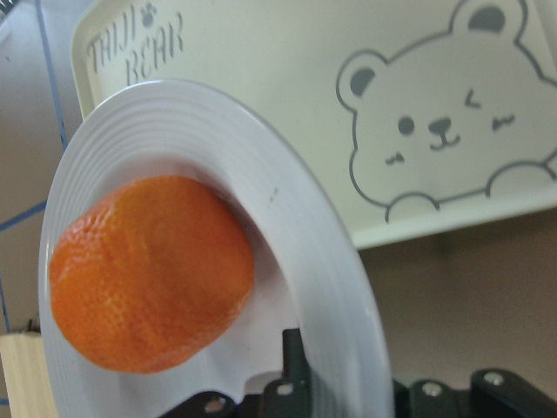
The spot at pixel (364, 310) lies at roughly 0.11 meters from the camera.
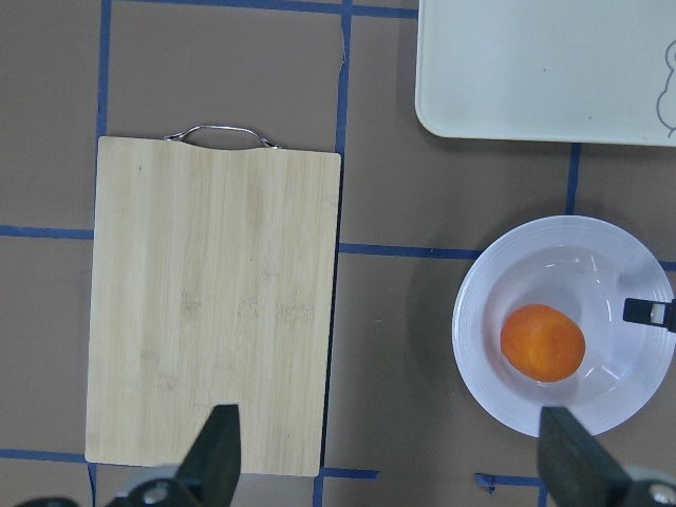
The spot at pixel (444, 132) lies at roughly 0.50 meters from the camera.
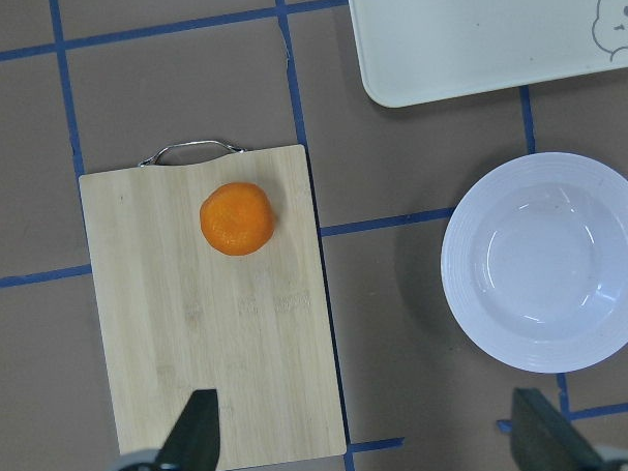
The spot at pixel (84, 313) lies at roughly 0.53 meters from the camera.
